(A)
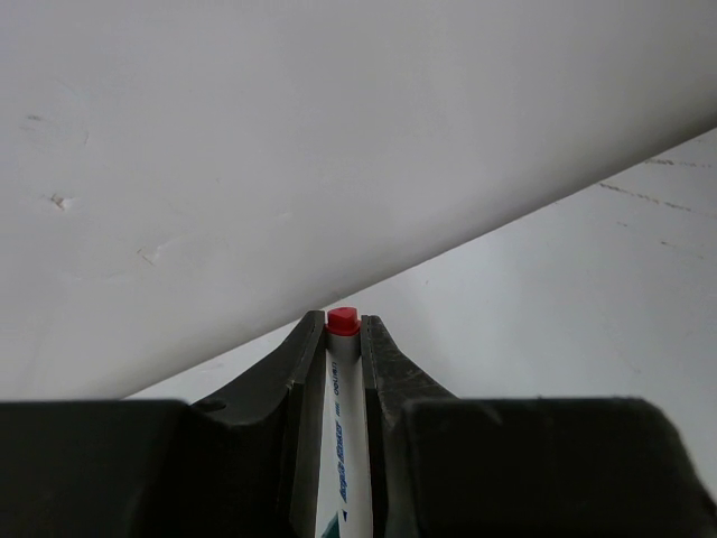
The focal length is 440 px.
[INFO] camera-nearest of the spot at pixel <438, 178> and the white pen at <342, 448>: The white pen at <342, 448>
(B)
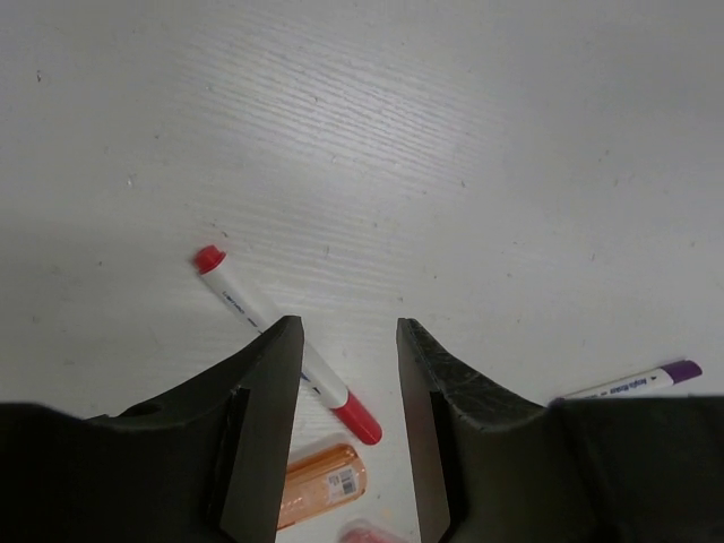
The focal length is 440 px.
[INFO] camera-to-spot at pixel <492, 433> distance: 4.3 cm
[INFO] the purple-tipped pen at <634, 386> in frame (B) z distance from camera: 28.8 cm
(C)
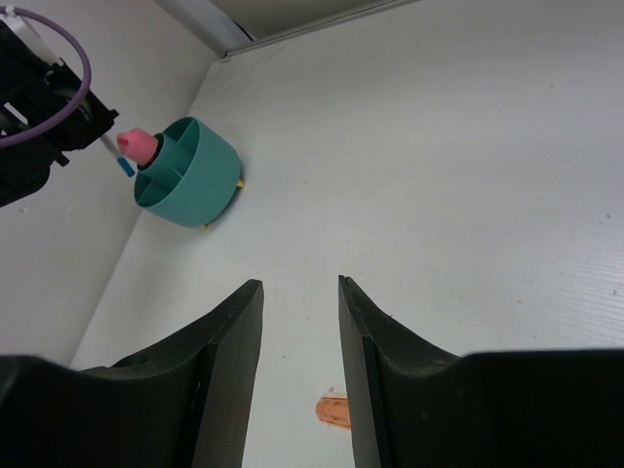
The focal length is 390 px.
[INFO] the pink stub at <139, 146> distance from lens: 49.3 cm
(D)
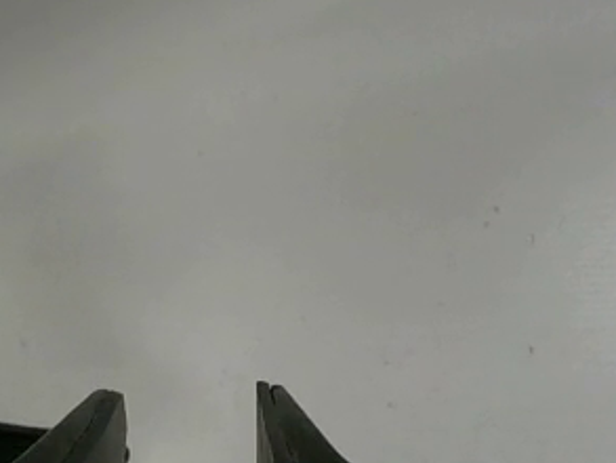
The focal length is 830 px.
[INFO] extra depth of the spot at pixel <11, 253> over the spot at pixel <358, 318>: 10.9 cm
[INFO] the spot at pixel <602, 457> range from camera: 30.4 cm
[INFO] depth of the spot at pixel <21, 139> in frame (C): 35.4 cm
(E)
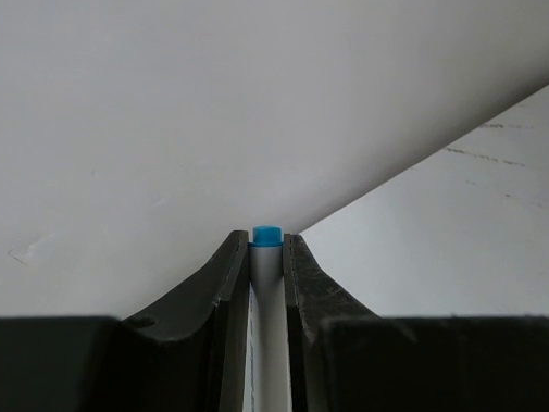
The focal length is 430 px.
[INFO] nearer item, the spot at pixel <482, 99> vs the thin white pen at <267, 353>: The thin white pen at <267, 353>
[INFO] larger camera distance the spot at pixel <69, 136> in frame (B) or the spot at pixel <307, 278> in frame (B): The spot at pixel <307, 278> in frame (B)
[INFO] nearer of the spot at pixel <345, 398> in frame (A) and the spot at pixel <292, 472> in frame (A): The spot at pixel <292, 472> in frame (A)
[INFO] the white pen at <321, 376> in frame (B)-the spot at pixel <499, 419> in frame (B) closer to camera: The spot at pixel <499, 419> in frame (B)
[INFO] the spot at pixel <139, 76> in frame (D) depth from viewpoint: 45.7 cm
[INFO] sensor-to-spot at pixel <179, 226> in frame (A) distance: 27.4 cm
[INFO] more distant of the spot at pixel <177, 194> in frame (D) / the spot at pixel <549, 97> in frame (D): The spot at pixel <177, 194> in frame (D)
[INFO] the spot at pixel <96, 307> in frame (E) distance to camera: 33.2 cm
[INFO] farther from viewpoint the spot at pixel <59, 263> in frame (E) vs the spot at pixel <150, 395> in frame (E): The spot at pixel <59, 263> in frame (E)
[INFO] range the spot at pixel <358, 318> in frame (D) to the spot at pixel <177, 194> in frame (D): 12.2 cm
